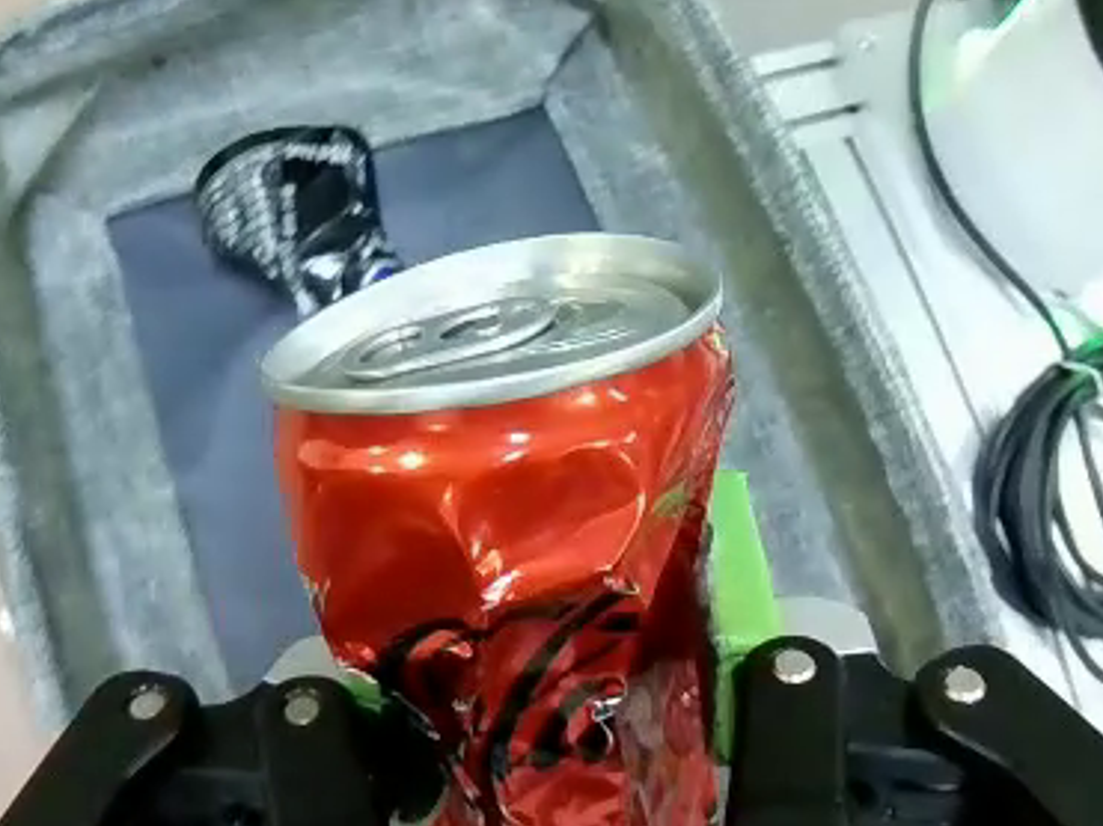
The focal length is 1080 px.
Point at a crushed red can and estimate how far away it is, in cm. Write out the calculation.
Pixel: (506, 417)
Opposite edges: (323, 621), (696, 561)
Apparent size = sqrt((696 - 323)^2 + (621 - 561)^2) = 378 px
True size: about 4.2 cm
Depth = focal length * true size / apparent size = 1080 * 4.2 / 378 = 12.0 cm
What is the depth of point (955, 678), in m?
0.094
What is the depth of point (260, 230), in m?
0.300
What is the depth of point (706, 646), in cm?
11.0
